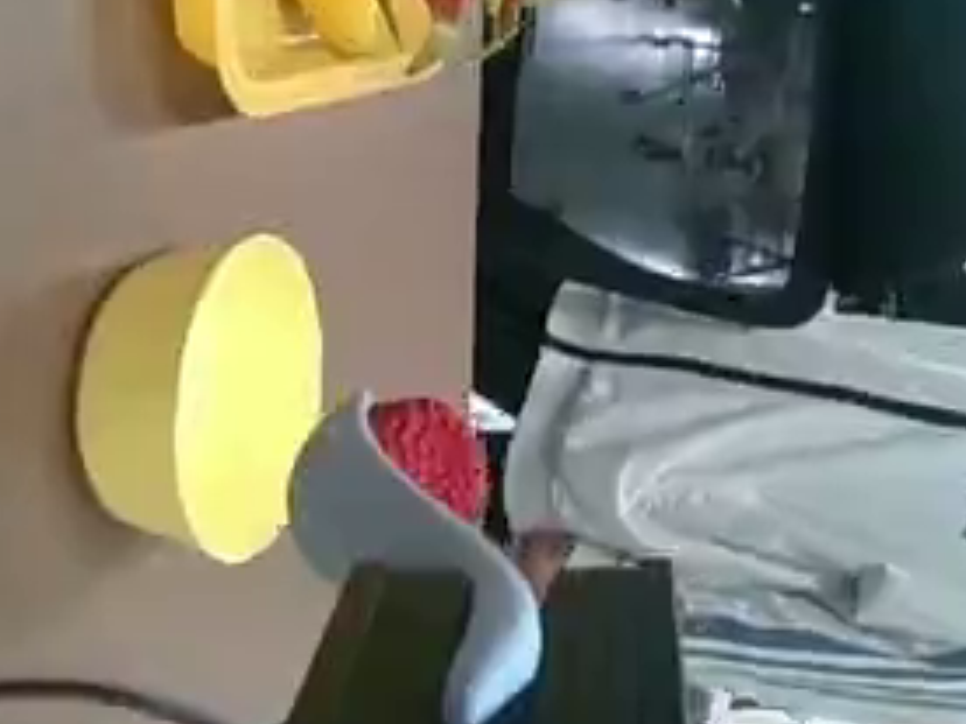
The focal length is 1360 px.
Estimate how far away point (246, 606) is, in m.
0.60
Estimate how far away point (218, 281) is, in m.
0.46
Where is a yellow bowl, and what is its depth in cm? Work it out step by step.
Position in the image: (180, 435)
Opposite edges: (199, 250), (199, 547)
Size in the image = 547 - 250 = 297 px
Actual size ≈ 10.2 cm
Distance from the camera = focal length * actual size / size in the image = 1360 * 10.2 / 297 = 46.7 cm
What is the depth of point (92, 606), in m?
0.48
